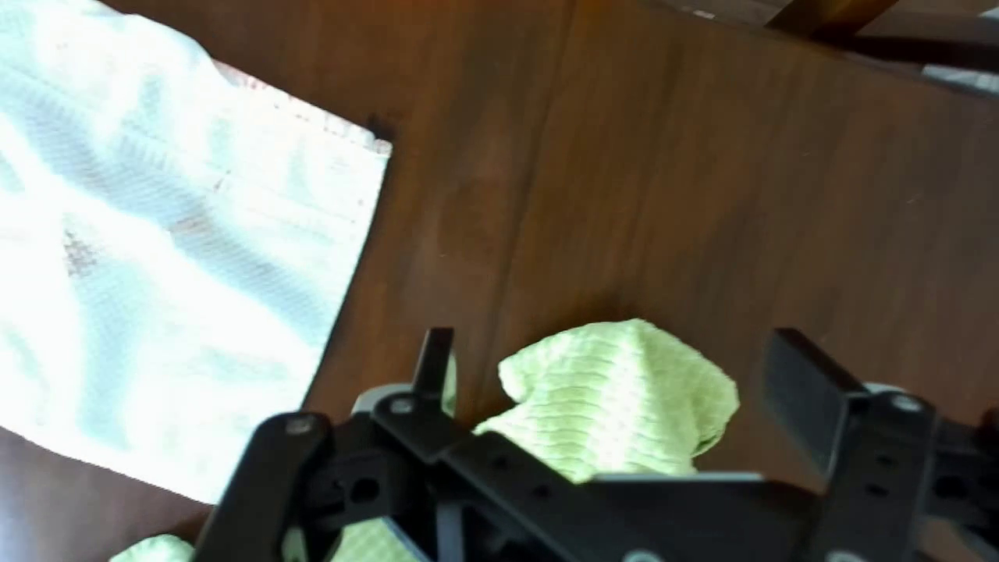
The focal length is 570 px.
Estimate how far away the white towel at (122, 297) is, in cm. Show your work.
Actual size ≈ 27.7 cm
Opposite edges: (69, 455), (205, 53)
Apparent size = √((205 − 69)² + (455 − 53)²) = 424 px
Distance from the camera = focal length × actual size ÷ apparent size = 570 × 27.7 ÷ 424 = 37.2 cm
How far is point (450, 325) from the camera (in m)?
0.375
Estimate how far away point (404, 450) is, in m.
0.108
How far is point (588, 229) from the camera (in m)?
0.369
